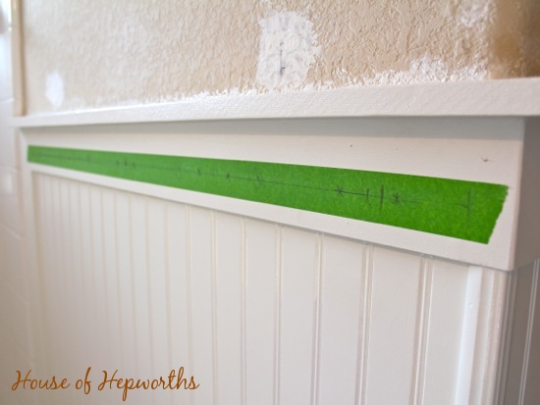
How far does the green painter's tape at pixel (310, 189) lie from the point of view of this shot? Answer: ~82.4 centimeters
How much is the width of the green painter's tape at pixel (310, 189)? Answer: ~5.1 centimeters
